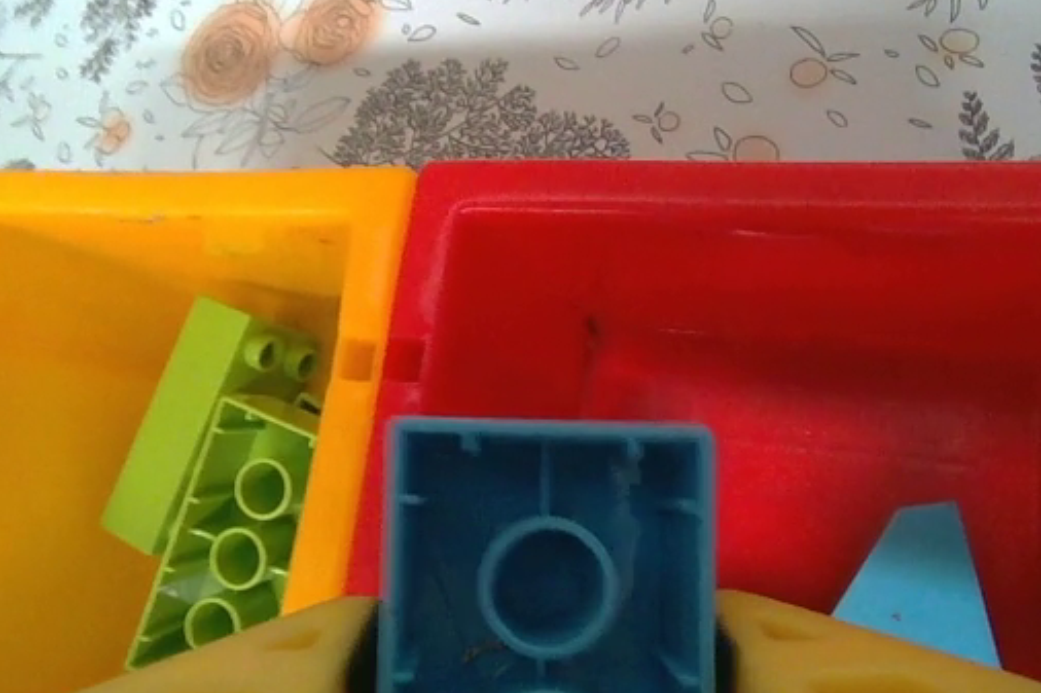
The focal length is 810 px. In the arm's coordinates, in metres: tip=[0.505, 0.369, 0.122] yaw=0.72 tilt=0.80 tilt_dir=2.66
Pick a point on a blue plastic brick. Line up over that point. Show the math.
Blue plastic brick: at (548, 613)
Spot straight below the gripper: (538, 630)
Error right in the picture ≈ 0.005 m
Error up in the picture ≈ 0.002 m
Picture right, in the arm's axes = (cos(yaw), sin(yaw)) = (cos(0.72), sin(0.72)) = (0.752, 0.659)
Picture up, in the arm's axes = (-sin(yaw), cos(yaw)) = (-0.659, 0.752)
Move = error right × picture right + error up × picture up = 0.005 × (0.752, 0.659) + 0.002 × (-0.659, 0.752) = (0.002, 0.005) m
New position = tip + move = (0.505, 0.369) + (0.002, 0.005) = (0.507, 0.374) m
Length of the move = √(0.002² + 0.005²) = 0.005 m
Lined up already (within 0.02 m)? 0.005 < 0.02, so yes
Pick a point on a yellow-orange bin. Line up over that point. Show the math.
Yellow-orange bin: at (3, 601)
Spot straight below the gripper: (538, 630)
Error right in the picture ≈ -0.146 m
Error up in the picture ≈ 0.002 m
Picture right, in the arm's axes = (cos(yaw), sin(yaw)) = (cos(0.72), sin(0.72)) = (0.752, 0.659)
Picture up, in the arm's axes = (-sin(yaw), cos(yaw)) = (-0.659, 0.752)
Move = error right × picture right + error up × picture up = -0.146 × (0.752, 0.659) + 0.002 × (-0.659, 0.752) = (-0.111, -0.095) m
New position = tip + move = (0.505, 0.369) + (-0.111, -0.095) = (0.394, 0.274) m
Length of the move = √((-0.111)² + (-0.095)²) = 0.146 m
Lined up already (within 0.02 m)? 0.146 ≥ 0.02, so no
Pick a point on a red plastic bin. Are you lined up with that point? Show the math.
Red plastic bin: at (889, 336)
Spot straight below the gripper: (538, 630)
Error right in the picture ≈ 0.048 m
Error up in the picture ≈ 0.051 m
Picture right, in the arm's axes = (cos(yaw), sin(yaw)) = (cos(0.72), sin(0.72)) = (0.752, 0.659)
Picture up, in the arm's axes = (-sin(yaw), cos(yaw)) = (-0.659, 0.752)
Move = error right × picture right + error up × picture up = 0.048 × (0.752, 0.659) + 0.051 × (-0.659, 0.752) = (0.002, 0.070) m
New position = tip + move = (0.505, 0.369) + (0.002, 0.070) = (0.507, 0.439) m
Length of the move = √(0.002² + 0.070²) = 0.070 m
Lined up (within 0.02 m)? 0.070 ≥ 0.02, so no
